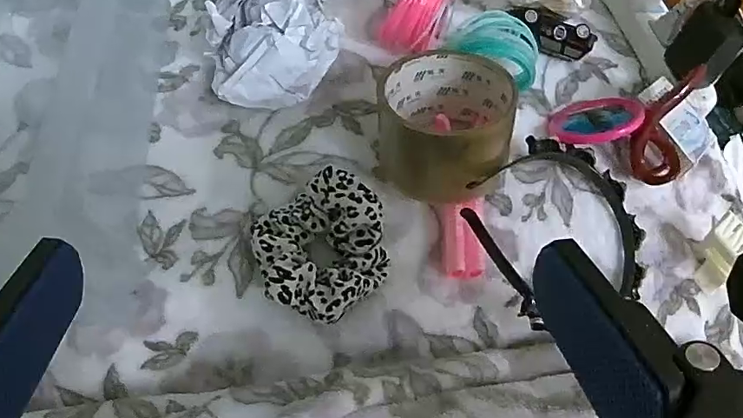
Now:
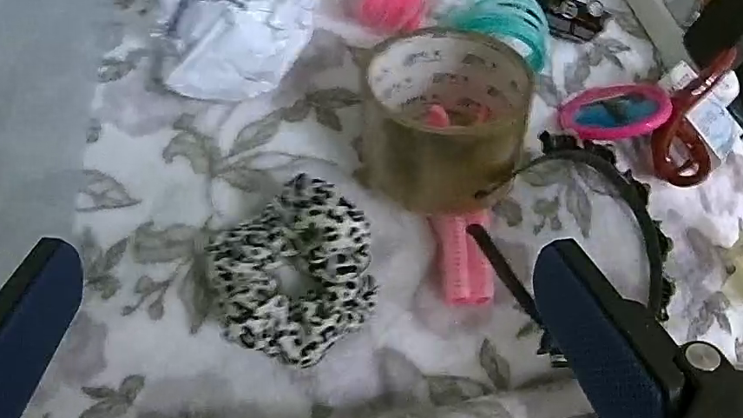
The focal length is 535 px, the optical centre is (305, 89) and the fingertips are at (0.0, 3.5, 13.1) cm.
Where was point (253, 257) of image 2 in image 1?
[289, 233]
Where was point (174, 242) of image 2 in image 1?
[224, 223]
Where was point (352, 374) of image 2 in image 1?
[367, 329]
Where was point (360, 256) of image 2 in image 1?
[375, 231]
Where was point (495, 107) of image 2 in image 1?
[490, 116]
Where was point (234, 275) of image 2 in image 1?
[274, 247]
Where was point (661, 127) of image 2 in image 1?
[634, 133]
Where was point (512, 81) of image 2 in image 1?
[502, 94]
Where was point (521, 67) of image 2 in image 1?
[509, 83]
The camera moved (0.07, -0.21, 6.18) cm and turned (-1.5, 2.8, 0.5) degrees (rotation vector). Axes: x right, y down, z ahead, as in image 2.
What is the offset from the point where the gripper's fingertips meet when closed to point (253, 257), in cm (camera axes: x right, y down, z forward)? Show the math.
In image 1: (289, 233)
Lens distortion: small
Without the rotation = (289, 233) rotated by (1.5, -2.8, -0.5) degrees = (264, 219)
Disparity in y = 219 - 257 = -38 px
Pixels from centre = 219 - 89 = 130 px
Depth = (focal length * move down - pixels from centre * move ahead) / disparity = (535 * (-0.21) - 130 * 6.18) / (-38) = (-112.35 - 803.4) / (-38) = -915.75 / (-38) = 24.1 cm
Right of the camera ~ -2.5 cm
Down from the camera ~ 7.9 cm
From the fingertips = (right, down, depth) - fingertips = (-2.5, 7.9, 24.1) - (0.0, 3.5, 13.1) = (-2.5, 4.4, 11.0) cm
Between the fingers? no
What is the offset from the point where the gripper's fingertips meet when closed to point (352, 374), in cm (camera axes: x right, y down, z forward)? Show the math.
In image 1: (367, 329)
Lens distortion: too large to triangulate
Estimated depth ~ 21.7 cm
Right of the camera ~ 2.1 cm
Down from the camera ~ 12.9 cm
From the fingertips = (right, down, depth) - fingertips = (2.1, 12.9, 21.7) - (0.0, 3.5, 13.1) = (2.1, 9.4, 8.6) cm
Between the fingers? no
